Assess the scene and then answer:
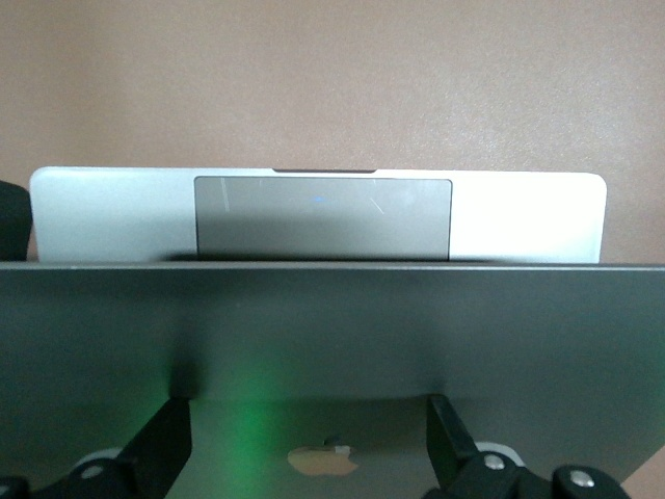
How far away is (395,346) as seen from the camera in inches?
5.43

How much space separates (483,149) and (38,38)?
23.8 centimetres

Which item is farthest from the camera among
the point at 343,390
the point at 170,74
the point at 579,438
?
the point at 170,74

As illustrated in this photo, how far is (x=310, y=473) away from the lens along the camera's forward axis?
178mm

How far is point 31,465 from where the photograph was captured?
0.167 meters

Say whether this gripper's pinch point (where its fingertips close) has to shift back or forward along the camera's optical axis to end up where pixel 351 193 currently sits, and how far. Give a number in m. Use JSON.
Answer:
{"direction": "forward", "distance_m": 0.048}

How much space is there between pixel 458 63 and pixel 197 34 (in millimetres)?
137

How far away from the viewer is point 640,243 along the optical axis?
0.227 m

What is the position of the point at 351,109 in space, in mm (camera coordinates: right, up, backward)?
(8, 76, -213)

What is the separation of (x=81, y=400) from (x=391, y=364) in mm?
114

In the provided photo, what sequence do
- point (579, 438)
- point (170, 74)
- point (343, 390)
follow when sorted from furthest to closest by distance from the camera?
point (170, 74), point (579, 438), point (343, 390)

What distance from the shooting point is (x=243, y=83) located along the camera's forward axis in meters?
0.210

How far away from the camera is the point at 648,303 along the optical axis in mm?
131

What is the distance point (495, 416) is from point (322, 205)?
0.414 ft

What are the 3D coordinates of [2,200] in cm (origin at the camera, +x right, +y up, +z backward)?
(-17.9, 2.9, -21.5)

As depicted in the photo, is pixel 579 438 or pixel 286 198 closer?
pixel 579 438

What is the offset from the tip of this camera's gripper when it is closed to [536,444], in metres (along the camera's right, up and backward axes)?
(0.097, -0.020, -0.008)

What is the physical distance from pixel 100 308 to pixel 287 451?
0.096 metres

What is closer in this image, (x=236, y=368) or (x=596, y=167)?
(x=236, y=368)

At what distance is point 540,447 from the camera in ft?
0.568

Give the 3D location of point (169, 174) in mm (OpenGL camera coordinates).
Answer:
(-86, 41, -208)

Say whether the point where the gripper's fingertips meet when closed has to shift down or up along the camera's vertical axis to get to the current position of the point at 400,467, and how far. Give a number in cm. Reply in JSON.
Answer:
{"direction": "down", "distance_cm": 3.3}

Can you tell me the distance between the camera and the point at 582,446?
0.174 meters

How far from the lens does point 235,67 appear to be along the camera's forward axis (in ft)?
0.685

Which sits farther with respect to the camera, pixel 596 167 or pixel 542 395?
pixel 596 167

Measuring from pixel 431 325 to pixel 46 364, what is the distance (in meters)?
0.131

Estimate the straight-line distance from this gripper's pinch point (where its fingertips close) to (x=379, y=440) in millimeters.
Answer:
32
